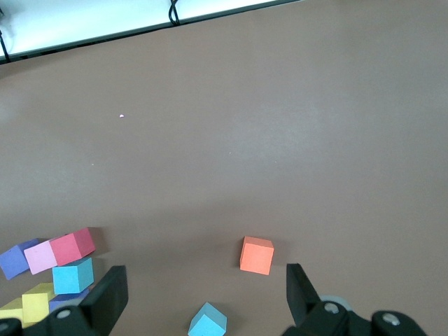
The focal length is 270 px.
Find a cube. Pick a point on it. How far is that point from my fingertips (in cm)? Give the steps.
Where the fingertips would meet: at (207, 267), depth ≈ 16.4 cm
Cube: at (257, 253), depth ≈ 57.4 cm
Forward = object depth - fingertip depth = 57.4 - 16.4 = 41.0 cm
Right of the fingertips ≈ 7.8 cm
Down from the fingertips ≈ 12.0 cm
Straight-line distance = √(forward² + right² + down²) = √(41.0² + 7.8² + 12.0²) = 43.4 cm
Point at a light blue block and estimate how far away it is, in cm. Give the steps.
Pixel: (72, 278)
Edges: (71, 263), (75, 293)
Span in pixels = √((75 - 71)² + (293 - 263)²) = 30 px
True span ≈ 6.7 cm
Distance = focal length × true span / span in pixels = 270 × 6.7 / 30 = 60.3 cm
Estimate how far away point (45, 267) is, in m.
0.589
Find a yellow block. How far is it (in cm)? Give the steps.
Pixel: (35, 300)
Edges: (22, 303), (48, 302)
Span in pixels = √((48 - 22)² + (303 - 302)²) = 26 px
True span ≈ 5.8 cm
Distance = focal length × true span / span in pixels = 270 × 5.8 / 26 = 60.2 cm
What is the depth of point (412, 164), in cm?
60.9
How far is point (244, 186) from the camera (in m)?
0.631
